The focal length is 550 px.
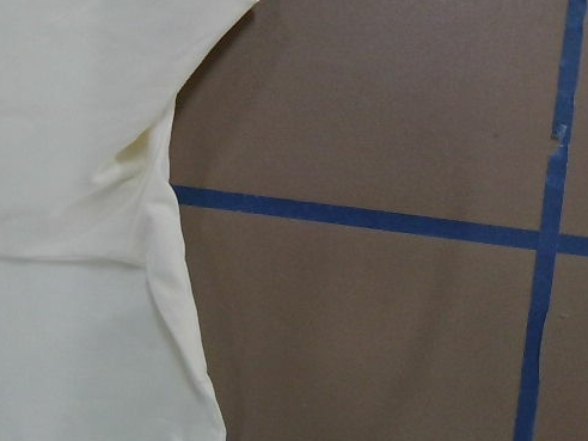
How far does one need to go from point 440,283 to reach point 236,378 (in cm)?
11.9

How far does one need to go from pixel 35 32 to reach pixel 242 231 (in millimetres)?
157

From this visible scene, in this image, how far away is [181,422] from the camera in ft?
0.941

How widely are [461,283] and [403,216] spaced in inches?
1.83

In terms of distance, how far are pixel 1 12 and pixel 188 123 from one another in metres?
0.121

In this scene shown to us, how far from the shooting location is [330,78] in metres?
0.295

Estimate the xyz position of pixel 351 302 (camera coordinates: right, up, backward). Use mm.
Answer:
(31, -44, -292)

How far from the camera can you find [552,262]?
0.945 feet

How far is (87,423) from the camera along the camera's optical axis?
29.1cm

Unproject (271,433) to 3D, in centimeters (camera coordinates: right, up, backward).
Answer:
(-1.2, -11.2, -29.3)

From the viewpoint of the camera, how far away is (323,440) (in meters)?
0.292

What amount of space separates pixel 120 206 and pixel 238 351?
100 millimetres

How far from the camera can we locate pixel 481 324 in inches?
11.38

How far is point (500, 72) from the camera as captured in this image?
11.46 inches

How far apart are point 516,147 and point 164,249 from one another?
194mm

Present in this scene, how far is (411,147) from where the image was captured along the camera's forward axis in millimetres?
292

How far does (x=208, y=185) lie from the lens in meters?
0.297

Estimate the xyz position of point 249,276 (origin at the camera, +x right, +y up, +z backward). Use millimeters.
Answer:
(-24, -30, -295)
